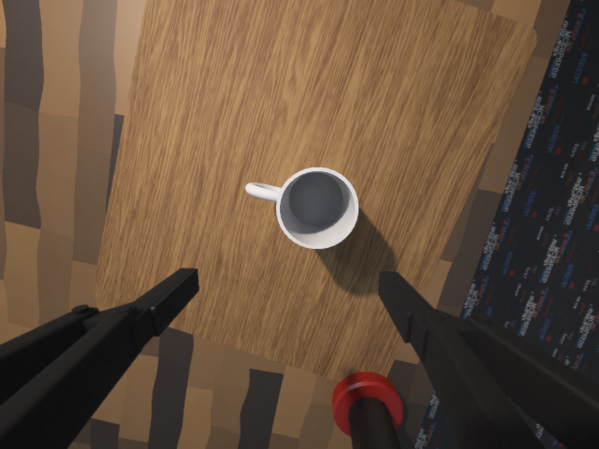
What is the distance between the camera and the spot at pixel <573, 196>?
about 101.4 cm
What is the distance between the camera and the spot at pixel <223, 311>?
about 34.2 cm
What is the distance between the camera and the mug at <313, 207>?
about 30.7 cm
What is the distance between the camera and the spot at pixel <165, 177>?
about 31.4 cm
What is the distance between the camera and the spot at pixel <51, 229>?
about 33.4 cm
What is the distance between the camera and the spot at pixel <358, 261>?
about 32.1 cm
